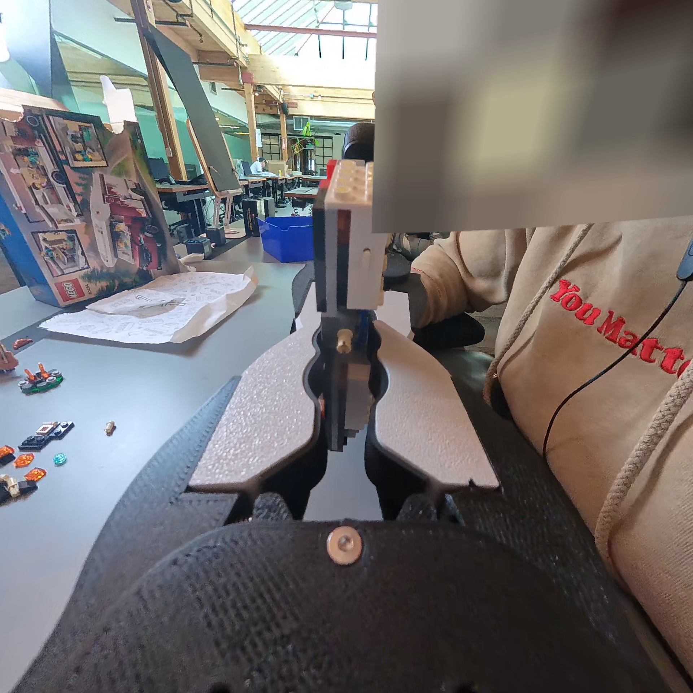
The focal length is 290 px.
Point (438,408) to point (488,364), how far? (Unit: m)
0.298 metres

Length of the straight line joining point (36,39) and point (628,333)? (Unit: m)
0.833 metres

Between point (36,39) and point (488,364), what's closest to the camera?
point (488,364)

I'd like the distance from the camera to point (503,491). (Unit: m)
0.062 metres

